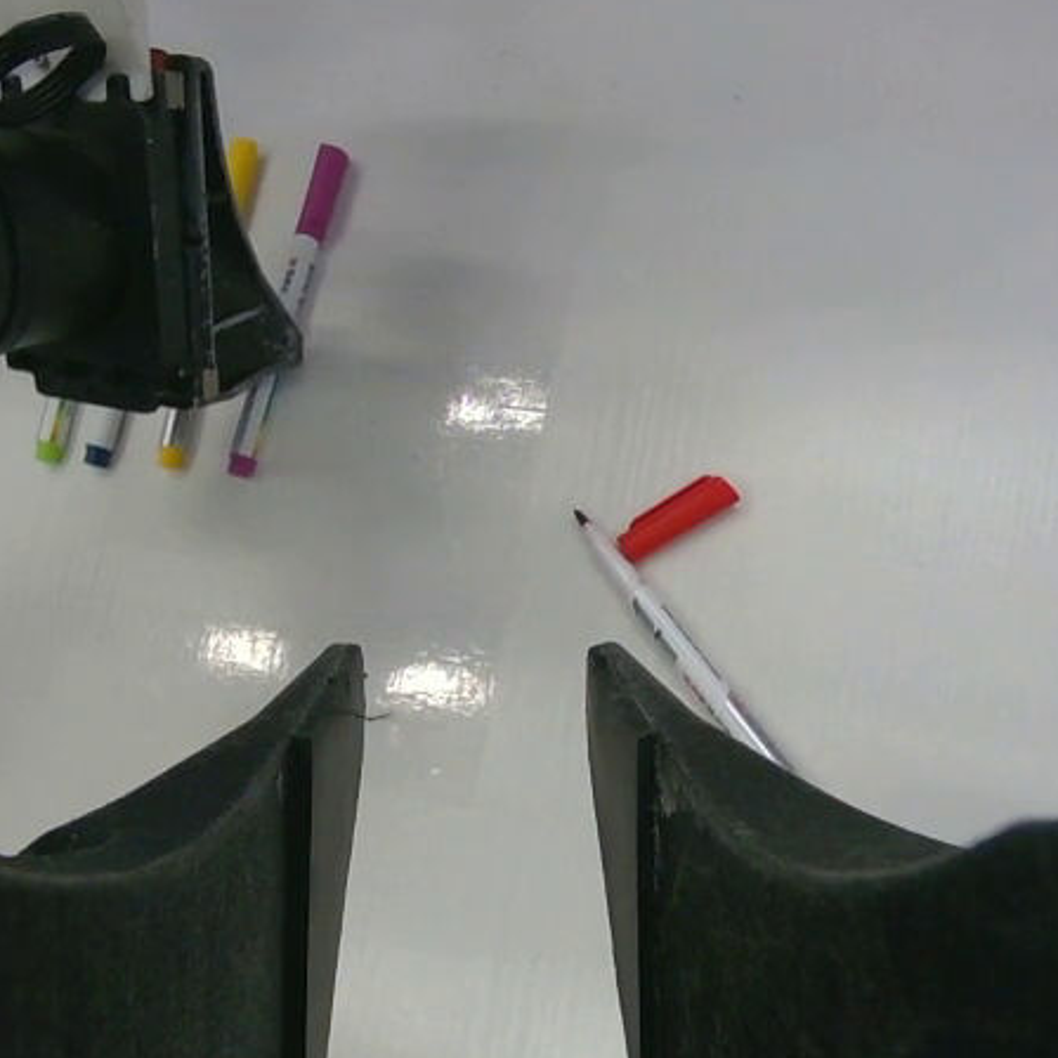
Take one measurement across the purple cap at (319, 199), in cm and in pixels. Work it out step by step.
True size ≈ 3.7 cm
Edge pixels: (309, 233), (336, 148)
Size in the image = √((336 - 309)² + (233 - 148)²) = 89 px
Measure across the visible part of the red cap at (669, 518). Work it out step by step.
True size ≈ 4.1 cm
Edge pixels: (622, 547), (728, 484)
Size in the image = √((728 - 622)² + (547 - 484)²) = 123 px
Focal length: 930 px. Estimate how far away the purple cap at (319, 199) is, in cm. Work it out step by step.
Depth = focal length · true size / size in the image = 930 · 3.7 / 89 = 38.7 cm
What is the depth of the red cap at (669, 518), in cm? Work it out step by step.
Depth = focal length · true size / size in the image = 930 · 4.1 / 123 = 31.0 cm
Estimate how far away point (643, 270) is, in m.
0.339
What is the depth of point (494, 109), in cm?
36.8
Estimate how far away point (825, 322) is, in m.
0.319
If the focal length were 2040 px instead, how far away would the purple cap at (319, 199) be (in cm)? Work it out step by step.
Depth = focal length · true size / size in the image = 2040 · 3.7 / 89 = 84.8 cm
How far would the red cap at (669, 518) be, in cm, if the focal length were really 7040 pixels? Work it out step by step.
Depth = focal length · true size / size in the image = 7040 · 4.1 / 123 = 234.7 cm
